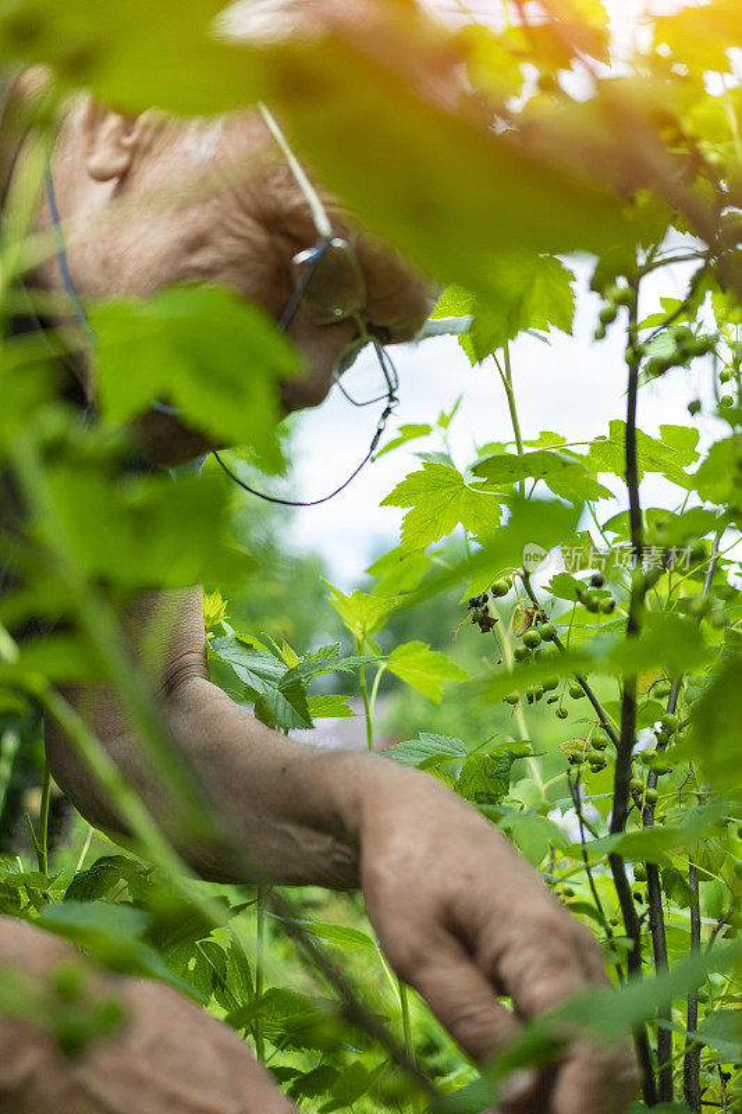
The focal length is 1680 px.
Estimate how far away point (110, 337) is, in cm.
39.1
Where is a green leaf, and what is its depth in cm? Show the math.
Pixel: (419, 170)
Edge pixels: (274, 56), (606, 248)
Span in the image = sqrt((606 - 274)^2 + (248 - 56)^2) = 384 px
Physical span ≈ 8.4 cm
Depth = focal length * physical span / span in the image = 1680 * 8.4 / 384 = 36.8 cm
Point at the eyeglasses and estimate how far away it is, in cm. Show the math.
Pixel: (336, 305)
Edge pixels: (312, 248), (382, 401)
Span in the image = sqrt((382 - 312)^2 + (401 - 248)^2) = 168 px
Physical span ≈ 7.4 cm
Depth = focal length * physical span / span in the image = 1680 * 7.4 / 168 = 74.0 cm
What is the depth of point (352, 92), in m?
0.370
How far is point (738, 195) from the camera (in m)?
0.526
